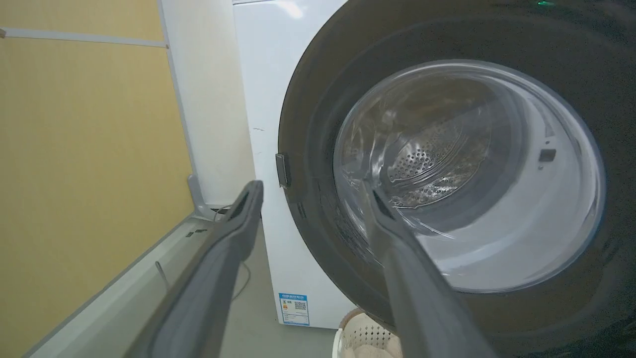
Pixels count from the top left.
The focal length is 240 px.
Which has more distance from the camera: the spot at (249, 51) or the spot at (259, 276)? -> spot at (259, 276)
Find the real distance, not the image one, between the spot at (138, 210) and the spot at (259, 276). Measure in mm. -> 479
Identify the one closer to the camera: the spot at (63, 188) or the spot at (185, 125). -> spot at (63, 188)
